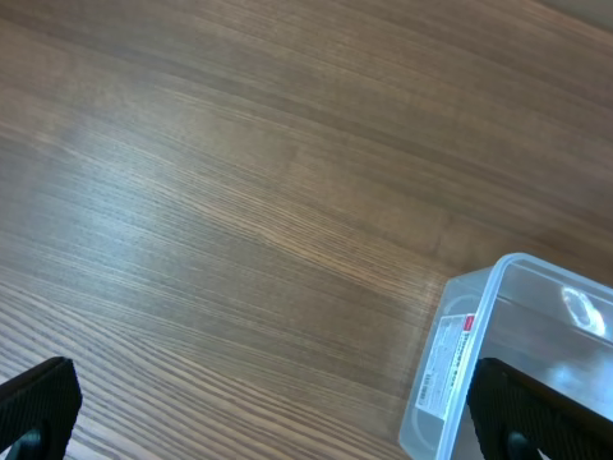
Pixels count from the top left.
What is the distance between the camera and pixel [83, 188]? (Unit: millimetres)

368 millimetres

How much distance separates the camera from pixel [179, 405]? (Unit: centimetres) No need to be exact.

35 centimetres

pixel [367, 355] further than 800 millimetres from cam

no

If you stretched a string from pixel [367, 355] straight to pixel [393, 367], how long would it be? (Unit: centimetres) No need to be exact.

3 centimetres

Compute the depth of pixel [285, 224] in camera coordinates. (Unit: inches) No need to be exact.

15 inches

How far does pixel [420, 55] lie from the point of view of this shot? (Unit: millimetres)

454 millimetres

